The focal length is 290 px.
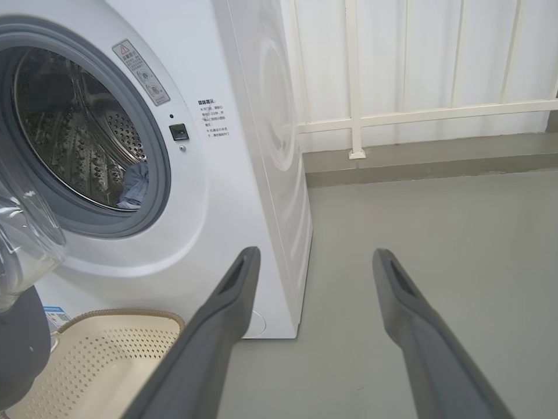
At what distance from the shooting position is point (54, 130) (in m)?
0.63

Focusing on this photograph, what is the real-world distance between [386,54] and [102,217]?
1046mm

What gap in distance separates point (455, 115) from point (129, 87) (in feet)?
3.61

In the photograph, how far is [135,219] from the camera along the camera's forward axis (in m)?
0.50

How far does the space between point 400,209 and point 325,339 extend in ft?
1.80

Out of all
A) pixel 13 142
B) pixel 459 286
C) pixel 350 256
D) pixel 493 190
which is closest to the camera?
pixel 13 142

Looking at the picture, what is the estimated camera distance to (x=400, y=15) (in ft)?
3.09

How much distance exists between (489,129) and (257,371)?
4.164 feet

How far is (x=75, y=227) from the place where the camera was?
0.53 metres

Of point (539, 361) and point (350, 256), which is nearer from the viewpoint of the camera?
point (539, 361)

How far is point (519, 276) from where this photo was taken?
58.0cm

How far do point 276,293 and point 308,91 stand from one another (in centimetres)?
87.5

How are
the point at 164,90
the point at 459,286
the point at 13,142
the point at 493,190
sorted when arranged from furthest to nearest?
the point at 493,190 → the point at 459,286 → the point at 13,142 → the point at 164,90

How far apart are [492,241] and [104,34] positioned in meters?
0.91

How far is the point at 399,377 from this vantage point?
18.28 inches

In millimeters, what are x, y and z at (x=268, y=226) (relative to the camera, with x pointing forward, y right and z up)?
(440, -14, -26)

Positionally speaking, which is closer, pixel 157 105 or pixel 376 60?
pixel 157 105

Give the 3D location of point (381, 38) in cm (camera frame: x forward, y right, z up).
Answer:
(98.9, 37.3, 62.9)

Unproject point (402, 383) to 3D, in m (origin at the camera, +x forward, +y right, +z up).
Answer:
(0.456, 0.209, -0.296)

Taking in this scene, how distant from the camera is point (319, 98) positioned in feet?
3.66

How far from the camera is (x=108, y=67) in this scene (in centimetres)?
37.0

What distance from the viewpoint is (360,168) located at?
1.09 meters

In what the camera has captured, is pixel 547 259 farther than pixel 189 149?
Yes
